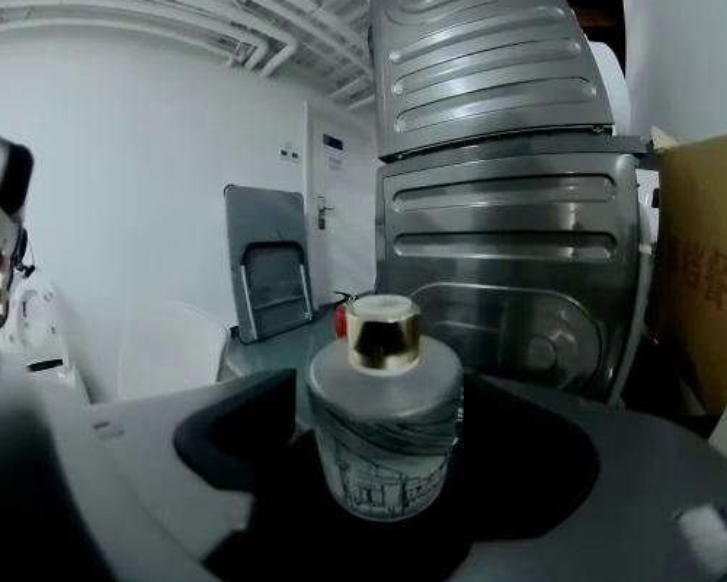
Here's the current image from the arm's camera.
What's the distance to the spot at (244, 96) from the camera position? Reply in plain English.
Its depth is about 1.28 m.
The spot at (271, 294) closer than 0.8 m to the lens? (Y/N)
N
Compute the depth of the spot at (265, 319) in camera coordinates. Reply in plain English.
About 1.55 m from the camera.
